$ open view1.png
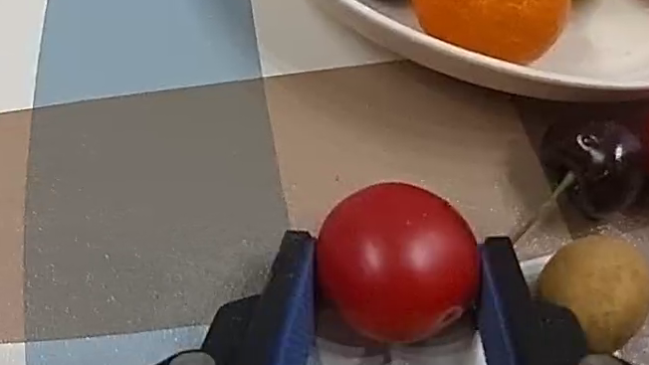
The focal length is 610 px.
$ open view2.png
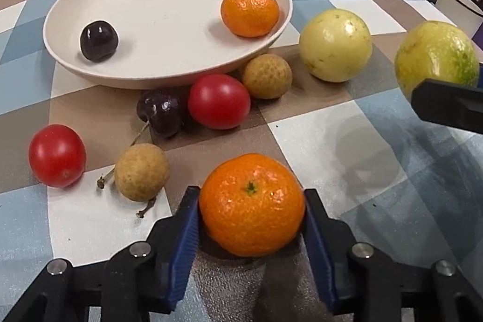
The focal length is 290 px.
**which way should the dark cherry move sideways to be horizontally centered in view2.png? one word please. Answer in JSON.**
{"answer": "right"}

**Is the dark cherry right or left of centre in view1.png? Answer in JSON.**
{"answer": "right"}

